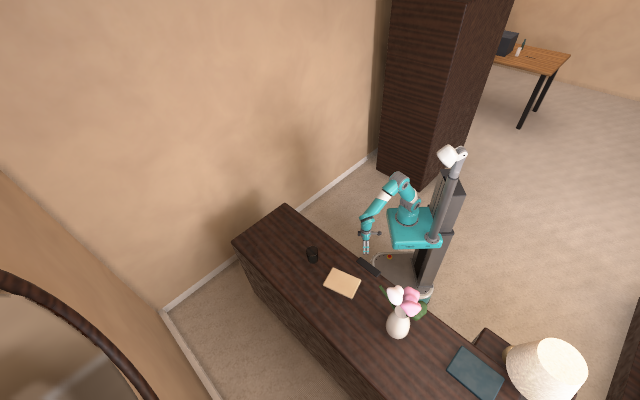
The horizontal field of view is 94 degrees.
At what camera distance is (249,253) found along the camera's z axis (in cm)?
204.4

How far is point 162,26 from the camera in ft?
5.12

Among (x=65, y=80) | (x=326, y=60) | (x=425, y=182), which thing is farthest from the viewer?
(x=425, y=182)

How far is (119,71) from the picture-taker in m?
1.52

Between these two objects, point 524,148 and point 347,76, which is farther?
point 524,148

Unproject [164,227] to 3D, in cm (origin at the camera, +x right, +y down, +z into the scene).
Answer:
(-112.1, 19.8, 216.8)

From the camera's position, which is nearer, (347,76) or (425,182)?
(347,76)

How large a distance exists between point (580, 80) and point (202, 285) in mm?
6147

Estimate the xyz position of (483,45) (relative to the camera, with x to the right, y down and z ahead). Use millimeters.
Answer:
(1426, -1348, 2624)

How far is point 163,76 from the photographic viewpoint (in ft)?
5.51

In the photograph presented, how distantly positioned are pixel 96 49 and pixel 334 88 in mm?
1801

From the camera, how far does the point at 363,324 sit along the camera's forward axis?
1671 millimetres

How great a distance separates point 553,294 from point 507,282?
34.5 centimetres

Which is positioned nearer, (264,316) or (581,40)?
(264,316)

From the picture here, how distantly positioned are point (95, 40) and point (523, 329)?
3.29 meters

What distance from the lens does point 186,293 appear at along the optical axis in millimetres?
2670

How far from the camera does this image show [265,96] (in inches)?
88.09

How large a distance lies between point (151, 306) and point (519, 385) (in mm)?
2521

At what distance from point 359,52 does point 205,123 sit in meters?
1.58

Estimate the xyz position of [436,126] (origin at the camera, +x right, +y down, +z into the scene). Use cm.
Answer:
(107.4, -67.7, 277.3)

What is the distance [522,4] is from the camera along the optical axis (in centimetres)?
473.0

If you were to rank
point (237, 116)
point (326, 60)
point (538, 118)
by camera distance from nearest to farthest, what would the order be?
point (237, 116)
point (326, 60)
point (538, 118)

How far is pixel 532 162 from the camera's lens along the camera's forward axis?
3.64m
